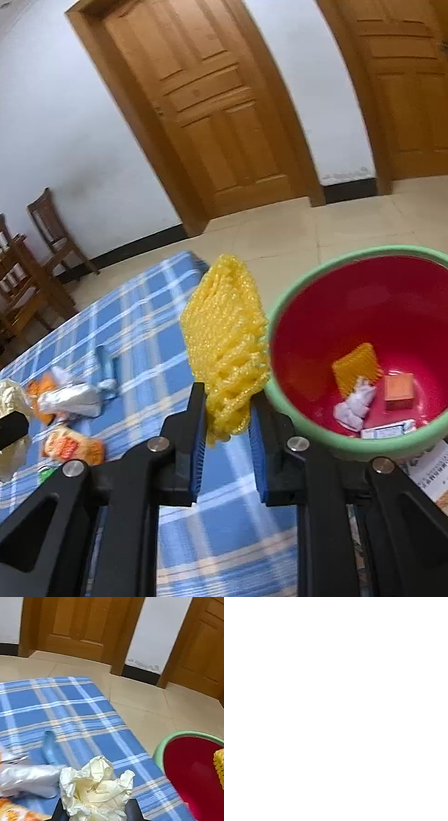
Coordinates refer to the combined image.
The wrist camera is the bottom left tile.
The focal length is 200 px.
Determine the distance from the orange printed snack packet seen at (11, 820) to the blue wrapper seen at (49, 748). Roughly is fine.

Close to 11 cm.

Please report the distance between the lens and pixel (127, 778). Roughly is fine.

11 cm from the camera.

camera-to-pixel (146, 646) minus camera-to-blue wrapper seen at (49, 748)? Roughly is fine.

Around 144 cm deeper.

What's the depth of the orange printed snack packet seen at (11, 820) in this frame? Roughly is fine.

Maybe 15 cm.

Depth estimate for pixel (107, 772), please. Roughly is fine.

Somewhere near 11 cm.

Could you work out the distance between pixel (20, 701) and pixel (107, 772)? Roughly is fine.

Around 28 cm, point to point.

Please tell me the depth of pixel (195, 689) as seen from the camera. Roughly is fine.

214 cm from the camera.

